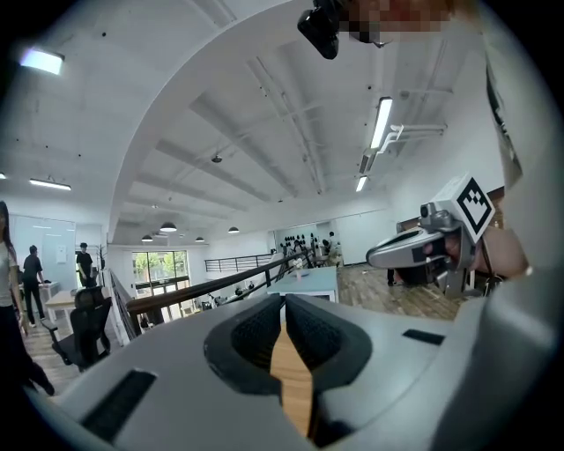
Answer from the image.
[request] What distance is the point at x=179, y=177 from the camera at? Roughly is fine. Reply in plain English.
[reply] From the lens, the point at x=179, y=177 is about 350 cm away.
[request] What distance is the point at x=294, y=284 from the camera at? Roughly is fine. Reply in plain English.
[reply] From the lens, the point at x=294, y=284 is about 172 cm away.
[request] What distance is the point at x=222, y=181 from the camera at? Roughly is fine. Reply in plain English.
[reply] From the lens, the point at x=222, y=181 is about 438 cm away.
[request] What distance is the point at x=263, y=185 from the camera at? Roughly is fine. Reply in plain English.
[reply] From the lens, the point at x=263, y=185 is about 526 cm away.
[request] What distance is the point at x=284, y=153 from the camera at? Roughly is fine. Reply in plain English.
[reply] From the lens, the point at x=284, y=153 is about 338 cm away.
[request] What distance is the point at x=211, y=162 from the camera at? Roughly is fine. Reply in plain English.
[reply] From the lens, the point at x=211, y=162 is about 333 cm away.
